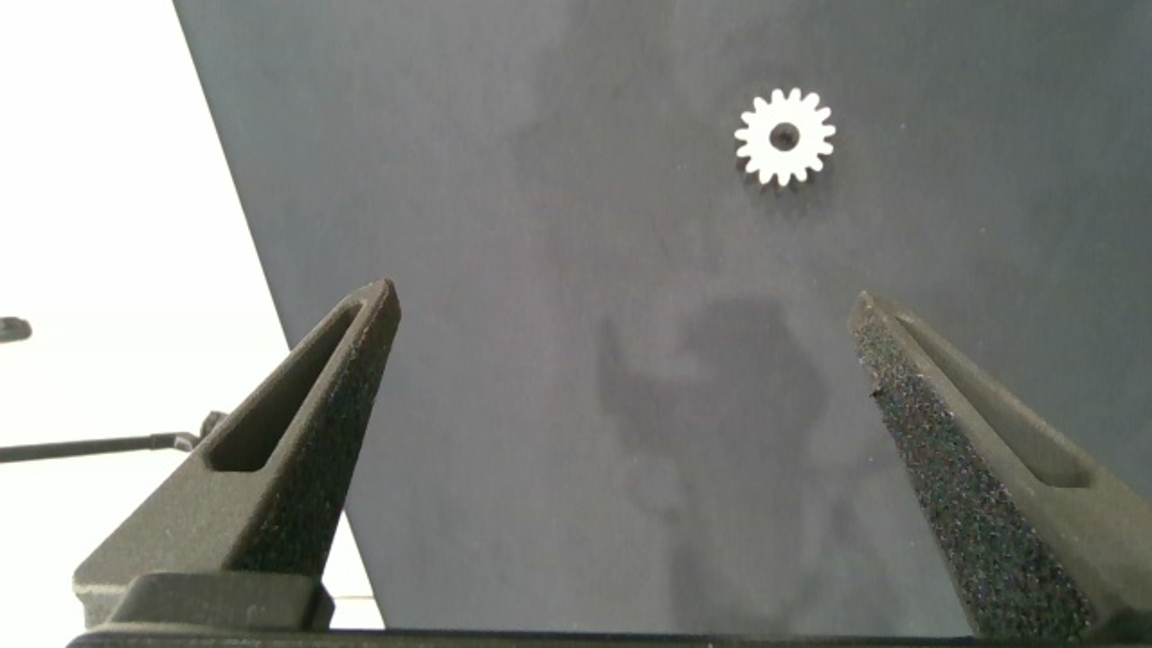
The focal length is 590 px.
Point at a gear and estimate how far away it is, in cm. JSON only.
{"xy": [785, 135], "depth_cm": 32.7}
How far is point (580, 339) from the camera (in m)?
0.376
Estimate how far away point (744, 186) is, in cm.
34.6
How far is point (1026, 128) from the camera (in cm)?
31.0
